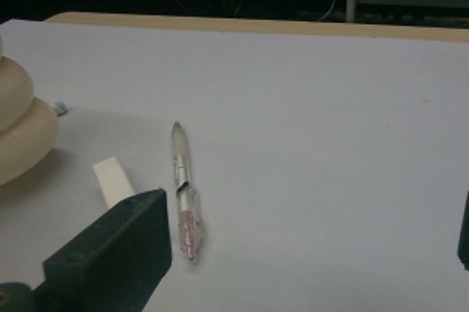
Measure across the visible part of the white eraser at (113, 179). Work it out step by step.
True size ≈ 1.8 cm
Opposite edges: (100, 187), (124, 174)
Size in pixels = √((124 − 100)² + (187 − 174)²) = 27 px
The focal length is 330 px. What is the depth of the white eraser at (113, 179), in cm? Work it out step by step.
Distance = focal length × true size ÷ size in pixels = 330 × 1.8 ÷ 27 = 22.0 cm
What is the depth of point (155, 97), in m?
0.341
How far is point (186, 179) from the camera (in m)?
0.246
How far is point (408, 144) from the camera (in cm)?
25.7
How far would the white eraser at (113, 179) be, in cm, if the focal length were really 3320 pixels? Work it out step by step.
Distance = focal length × true size ÷ size in pixels = 3320 × 1.8 ÷ 27 = 221.3 cm
